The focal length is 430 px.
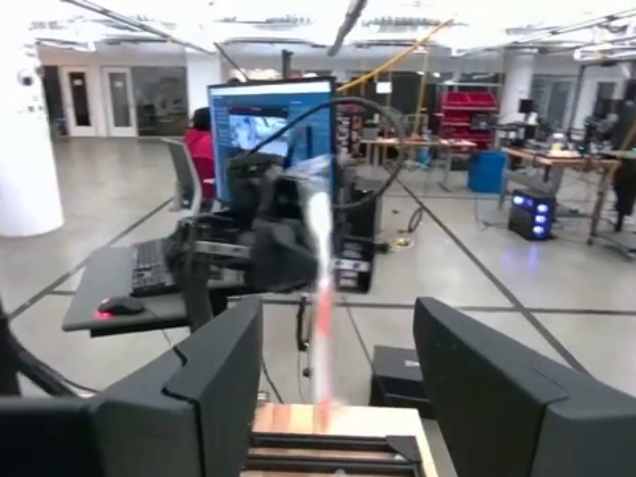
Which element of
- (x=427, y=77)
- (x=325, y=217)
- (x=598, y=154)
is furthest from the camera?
(x=427, y=77)

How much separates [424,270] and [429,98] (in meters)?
3.203

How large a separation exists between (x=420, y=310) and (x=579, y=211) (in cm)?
600.3

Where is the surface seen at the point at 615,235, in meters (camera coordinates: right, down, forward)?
(3.232, -0.035, 4.758)

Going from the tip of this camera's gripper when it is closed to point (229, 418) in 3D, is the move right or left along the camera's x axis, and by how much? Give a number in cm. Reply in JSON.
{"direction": "left", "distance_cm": 2.1}

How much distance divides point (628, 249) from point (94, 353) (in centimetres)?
487.7

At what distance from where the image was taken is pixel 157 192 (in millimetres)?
5544

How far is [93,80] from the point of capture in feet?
17.412

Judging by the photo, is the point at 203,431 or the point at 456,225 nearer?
the point at 203,431

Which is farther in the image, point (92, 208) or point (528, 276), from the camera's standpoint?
point (92, 208)

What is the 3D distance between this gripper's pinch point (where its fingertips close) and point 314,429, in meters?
0.846

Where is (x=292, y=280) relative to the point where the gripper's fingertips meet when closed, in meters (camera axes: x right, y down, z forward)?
(-0.029, 0.018, 0.268)

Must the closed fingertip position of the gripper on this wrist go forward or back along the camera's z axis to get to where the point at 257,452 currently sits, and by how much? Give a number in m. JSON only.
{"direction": "forward", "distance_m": 0.687}

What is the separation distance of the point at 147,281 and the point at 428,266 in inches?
124.16

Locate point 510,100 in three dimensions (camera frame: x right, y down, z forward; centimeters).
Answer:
(266.9, -192.2, 602.2)

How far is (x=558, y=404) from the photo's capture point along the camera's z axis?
0.193 feet

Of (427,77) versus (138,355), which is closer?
(138,355)

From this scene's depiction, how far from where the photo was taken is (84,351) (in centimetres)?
243.5

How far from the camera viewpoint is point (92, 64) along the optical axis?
206.73 inches

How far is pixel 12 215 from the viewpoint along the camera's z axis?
12.891ft

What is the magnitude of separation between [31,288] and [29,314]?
17.57 inches

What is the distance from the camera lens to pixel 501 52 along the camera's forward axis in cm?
591.0

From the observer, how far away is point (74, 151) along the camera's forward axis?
5.557m

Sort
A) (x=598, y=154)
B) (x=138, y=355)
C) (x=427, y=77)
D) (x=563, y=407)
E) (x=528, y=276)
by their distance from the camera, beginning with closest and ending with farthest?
1. (x=563, y=407)
2. (x=138, y=355)
3. (x=528, y=276)
4. (x=598, y=154)
5. (x=427, y=77)

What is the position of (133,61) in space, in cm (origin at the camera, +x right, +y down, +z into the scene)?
(-236.6, -226.1, 532.2)

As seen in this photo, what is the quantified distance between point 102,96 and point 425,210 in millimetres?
4481

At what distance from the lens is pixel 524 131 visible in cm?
593.0
